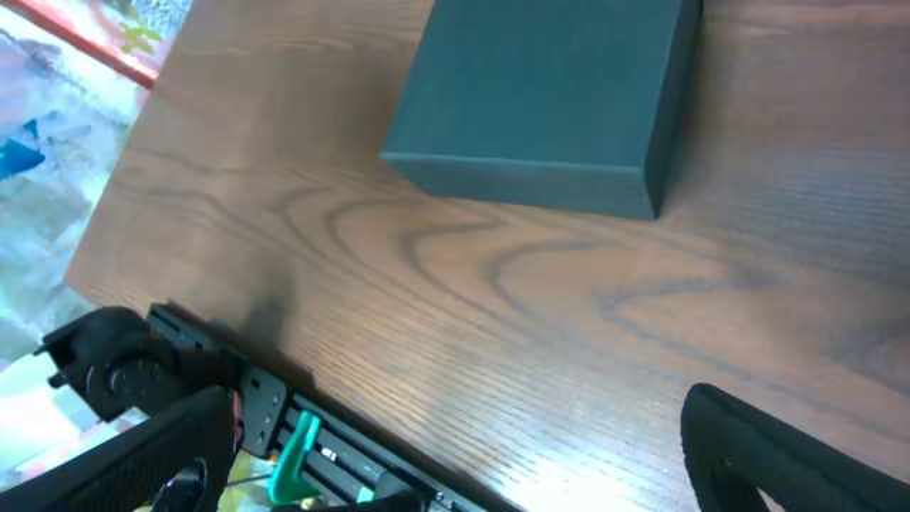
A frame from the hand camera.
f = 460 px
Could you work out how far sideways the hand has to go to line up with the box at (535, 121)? About 5.5cm to the right, I think.
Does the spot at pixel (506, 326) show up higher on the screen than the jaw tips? Yes.
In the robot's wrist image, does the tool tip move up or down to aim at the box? Up, in the camera frame.
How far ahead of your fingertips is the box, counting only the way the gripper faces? Estimated 24.6cm.
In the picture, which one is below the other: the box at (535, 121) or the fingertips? In the picture, the fingertips are below the box at (535, 121).
